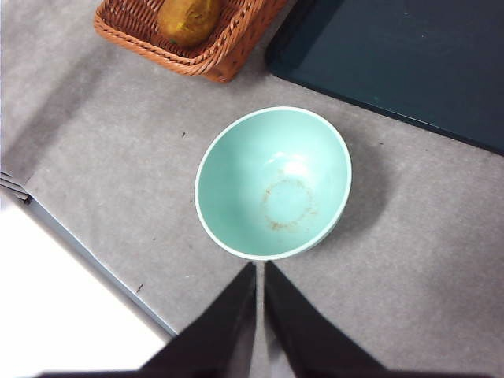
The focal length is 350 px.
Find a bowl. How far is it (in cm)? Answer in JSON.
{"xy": [273, 183], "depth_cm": 31.8}
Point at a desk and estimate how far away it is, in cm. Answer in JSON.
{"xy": [409, 268], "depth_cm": 25.8}
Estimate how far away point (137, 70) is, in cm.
43.2
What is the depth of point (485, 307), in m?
0.234
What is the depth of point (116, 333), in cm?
31.9
